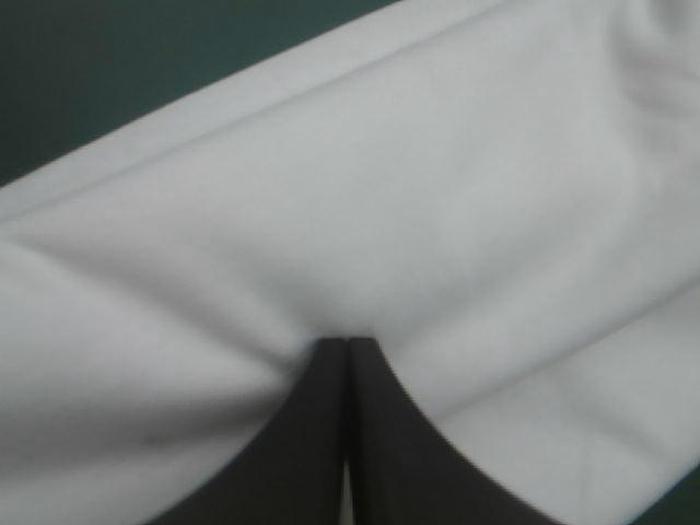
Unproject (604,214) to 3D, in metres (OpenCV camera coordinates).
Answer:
(0.064, -0.005, 0.135)

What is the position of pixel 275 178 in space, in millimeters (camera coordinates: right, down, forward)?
(-15, -12, 116)

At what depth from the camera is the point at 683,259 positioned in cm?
13.7

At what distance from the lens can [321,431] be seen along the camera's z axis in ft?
0.264

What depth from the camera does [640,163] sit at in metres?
0.139

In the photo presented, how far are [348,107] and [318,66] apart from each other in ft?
0.043

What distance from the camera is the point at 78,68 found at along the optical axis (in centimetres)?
11.6

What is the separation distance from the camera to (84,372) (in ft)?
0.344

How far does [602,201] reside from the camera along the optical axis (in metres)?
0.135

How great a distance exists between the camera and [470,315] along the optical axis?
0.127 meters

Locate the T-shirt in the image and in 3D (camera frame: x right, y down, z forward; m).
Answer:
(394, 197), at (0.011, -0.009, 0.123)

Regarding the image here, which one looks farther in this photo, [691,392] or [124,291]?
[691,392]

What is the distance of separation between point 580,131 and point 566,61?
1.8cm

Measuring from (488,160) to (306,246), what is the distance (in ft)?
0.160

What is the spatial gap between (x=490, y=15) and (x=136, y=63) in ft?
0.277

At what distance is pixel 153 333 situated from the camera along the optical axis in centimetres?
10.9
